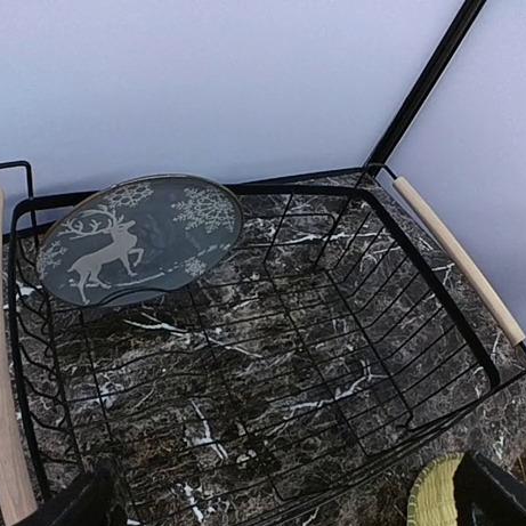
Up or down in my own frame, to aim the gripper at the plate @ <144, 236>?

down

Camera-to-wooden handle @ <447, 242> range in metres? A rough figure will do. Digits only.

0.41

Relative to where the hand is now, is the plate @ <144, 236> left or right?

left

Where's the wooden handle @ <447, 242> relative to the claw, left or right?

right

